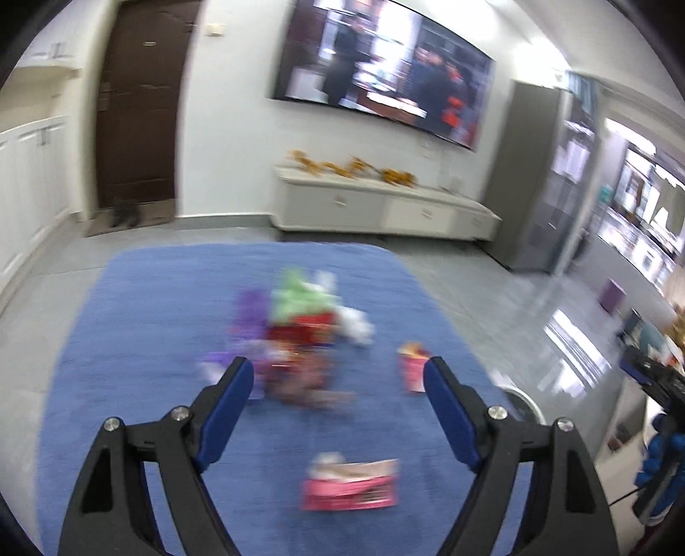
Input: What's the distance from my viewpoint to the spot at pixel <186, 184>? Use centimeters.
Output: It's 126.4 cm away.
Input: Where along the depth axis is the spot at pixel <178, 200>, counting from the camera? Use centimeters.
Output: It's about 130.9 cm away.
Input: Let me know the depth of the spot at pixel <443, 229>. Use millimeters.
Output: The depth is 1798 mm.
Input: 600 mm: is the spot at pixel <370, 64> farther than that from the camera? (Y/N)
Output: Y
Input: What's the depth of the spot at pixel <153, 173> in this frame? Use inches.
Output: 61.0 in or so.
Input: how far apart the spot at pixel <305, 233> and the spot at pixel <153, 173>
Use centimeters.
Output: Somewhere around 137.9 cm.
